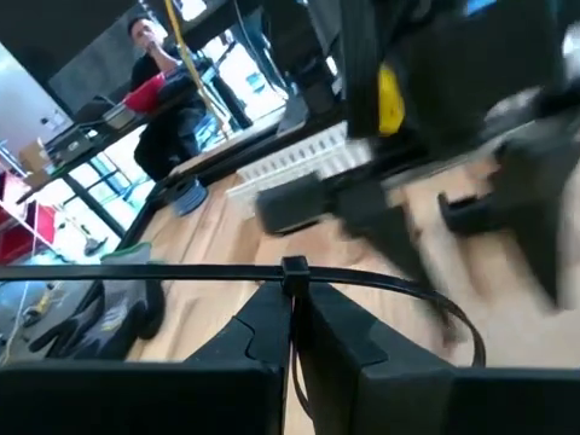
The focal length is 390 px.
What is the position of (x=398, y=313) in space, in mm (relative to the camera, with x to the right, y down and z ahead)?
(75, 68, 281)

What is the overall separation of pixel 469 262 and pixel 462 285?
20mm

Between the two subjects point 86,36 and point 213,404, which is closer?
point 213,404

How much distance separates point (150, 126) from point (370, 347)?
8.411ft

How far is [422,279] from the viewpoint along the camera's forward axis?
193 millimetres

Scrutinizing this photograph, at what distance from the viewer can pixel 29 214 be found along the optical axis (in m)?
3.042

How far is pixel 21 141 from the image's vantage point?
300.2 cm

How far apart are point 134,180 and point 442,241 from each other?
11.571 feet

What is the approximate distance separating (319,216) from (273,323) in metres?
0.111

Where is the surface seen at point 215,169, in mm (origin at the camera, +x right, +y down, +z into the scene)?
(-128, -81, 658)

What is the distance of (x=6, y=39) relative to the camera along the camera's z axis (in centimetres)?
289.6

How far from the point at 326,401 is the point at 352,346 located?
2.2 cm

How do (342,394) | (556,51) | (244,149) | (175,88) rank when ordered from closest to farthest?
(342,394) → (556,51) → (244,149) → (175,88)

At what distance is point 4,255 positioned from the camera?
3055mm

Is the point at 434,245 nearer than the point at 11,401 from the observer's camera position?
No

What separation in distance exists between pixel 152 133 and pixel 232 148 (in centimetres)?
194.8

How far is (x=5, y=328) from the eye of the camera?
2747 mm

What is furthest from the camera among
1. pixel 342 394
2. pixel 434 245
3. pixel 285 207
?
pixel 434 245

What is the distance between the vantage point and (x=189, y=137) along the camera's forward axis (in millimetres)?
2456

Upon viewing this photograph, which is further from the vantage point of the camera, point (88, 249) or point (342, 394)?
point (88, 249)

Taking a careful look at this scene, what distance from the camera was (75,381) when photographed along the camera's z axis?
3.3 centimetres

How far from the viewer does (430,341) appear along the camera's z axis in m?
0.252

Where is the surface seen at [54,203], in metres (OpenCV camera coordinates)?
(-2.000, -0.119, 3.157)
